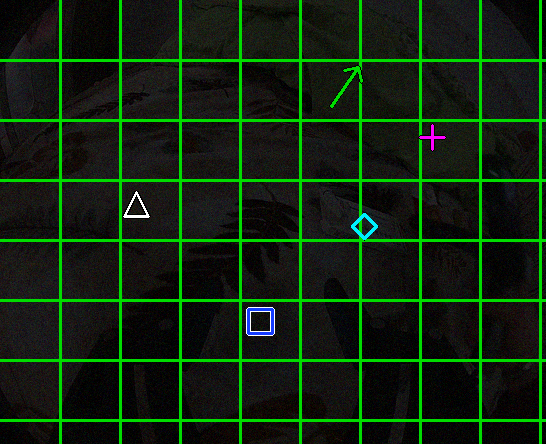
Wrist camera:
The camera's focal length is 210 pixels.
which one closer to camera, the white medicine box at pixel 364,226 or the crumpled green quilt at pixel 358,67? the white medicine box
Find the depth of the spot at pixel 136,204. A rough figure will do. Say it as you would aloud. one hundred fifty-four millimetres
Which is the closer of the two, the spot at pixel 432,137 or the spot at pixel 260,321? the spot at pixel 260,321
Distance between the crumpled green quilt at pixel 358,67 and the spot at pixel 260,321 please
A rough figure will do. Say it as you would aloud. four hundred three millimetres
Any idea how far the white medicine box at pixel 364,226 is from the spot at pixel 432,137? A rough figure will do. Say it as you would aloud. three hundred eighty-two millimetres
